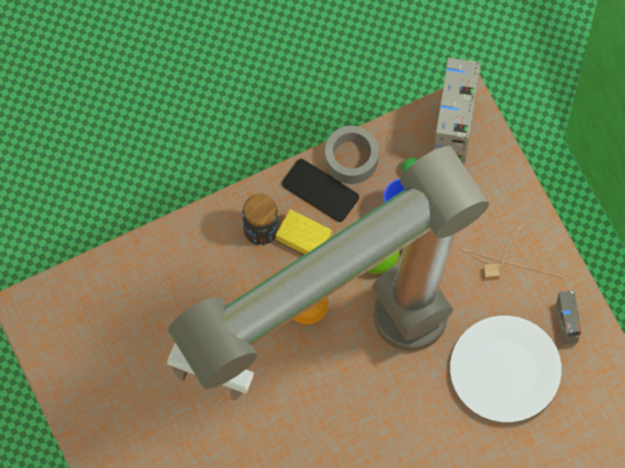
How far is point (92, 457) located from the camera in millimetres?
5337

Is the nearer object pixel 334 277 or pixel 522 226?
pixel 334 277

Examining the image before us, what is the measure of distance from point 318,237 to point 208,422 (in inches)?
16.68

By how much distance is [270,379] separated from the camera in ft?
17.684

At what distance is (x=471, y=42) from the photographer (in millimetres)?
6393

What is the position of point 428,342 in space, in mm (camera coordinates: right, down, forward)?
(223, 210, 5383)

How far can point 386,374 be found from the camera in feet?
17.697

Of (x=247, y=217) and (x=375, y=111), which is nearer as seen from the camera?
(x=247, y=217)

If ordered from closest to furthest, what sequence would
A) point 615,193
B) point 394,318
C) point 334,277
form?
point 334,277 < point 394,318 < point 615,193

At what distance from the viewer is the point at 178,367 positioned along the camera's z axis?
497.1 cm

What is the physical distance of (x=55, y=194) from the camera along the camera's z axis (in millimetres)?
6267

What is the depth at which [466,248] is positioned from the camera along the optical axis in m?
5.481

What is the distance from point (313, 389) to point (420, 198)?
706mm

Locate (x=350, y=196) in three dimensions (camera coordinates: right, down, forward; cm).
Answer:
(7.4, -7.4, 550.8)

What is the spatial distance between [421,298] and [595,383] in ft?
1.375

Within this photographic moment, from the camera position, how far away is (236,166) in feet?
20.637

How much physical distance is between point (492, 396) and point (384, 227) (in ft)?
2.284

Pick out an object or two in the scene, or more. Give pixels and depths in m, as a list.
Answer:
- jar [260, 219]: 5.370 m
- plate [506, 369]: 5.394 m
